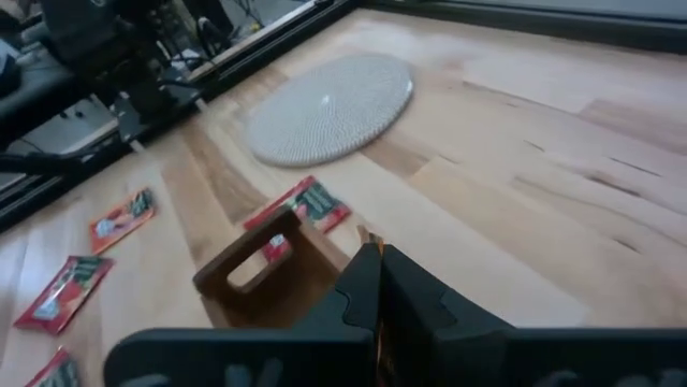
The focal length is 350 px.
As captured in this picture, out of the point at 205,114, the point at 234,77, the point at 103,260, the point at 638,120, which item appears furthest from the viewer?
the point at 234,77

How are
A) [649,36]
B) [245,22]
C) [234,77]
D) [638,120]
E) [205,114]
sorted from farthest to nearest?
1. [245,22]
2. [234,77]
3. [205,114]
4. [649,36]
5. [638,120]

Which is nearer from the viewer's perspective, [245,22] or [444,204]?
[444,204]

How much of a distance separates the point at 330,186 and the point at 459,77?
175 millimetres

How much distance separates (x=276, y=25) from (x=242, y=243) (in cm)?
53.5

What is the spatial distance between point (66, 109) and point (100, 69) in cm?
42.3

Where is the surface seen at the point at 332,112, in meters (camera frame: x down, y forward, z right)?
(-0.089, 0.372, -0.014)

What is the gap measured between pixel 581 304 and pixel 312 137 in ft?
0.855

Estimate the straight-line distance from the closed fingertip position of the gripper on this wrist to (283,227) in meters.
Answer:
0.109

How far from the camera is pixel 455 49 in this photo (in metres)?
0.389

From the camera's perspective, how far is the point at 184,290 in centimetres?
27.9

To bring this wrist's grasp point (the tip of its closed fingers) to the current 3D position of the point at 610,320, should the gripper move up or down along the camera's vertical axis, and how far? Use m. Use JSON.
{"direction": "down", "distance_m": 0.043}

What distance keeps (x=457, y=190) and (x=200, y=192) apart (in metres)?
0.260

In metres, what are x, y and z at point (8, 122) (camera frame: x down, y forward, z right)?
(-0.149, 0.700, -0.681)

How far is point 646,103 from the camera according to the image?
0.821ft

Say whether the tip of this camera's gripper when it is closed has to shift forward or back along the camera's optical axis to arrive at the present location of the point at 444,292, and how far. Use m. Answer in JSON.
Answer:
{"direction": "back", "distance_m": 0.037}

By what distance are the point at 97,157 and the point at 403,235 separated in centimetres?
46.1

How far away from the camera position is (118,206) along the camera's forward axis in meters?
0.403

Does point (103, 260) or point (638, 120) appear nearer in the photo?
point (638, 120)

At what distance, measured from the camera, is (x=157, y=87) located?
0.487 m

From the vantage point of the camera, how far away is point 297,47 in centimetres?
55.7

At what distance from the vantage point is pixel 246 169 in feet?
1.208

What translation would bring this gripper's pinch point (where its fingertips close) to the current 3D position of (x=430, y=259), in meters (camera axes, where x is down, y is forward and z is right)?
(0.023, 0.116, 0.045)

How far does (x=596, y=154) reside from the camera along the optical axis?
237 mm

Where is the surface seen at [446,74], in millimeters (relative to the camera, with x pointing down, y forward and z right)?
(-126, 362, 105)

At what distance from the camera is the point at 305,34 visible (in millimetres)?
563

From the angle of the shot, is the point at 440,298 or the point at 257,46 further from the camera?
the point at 257,46
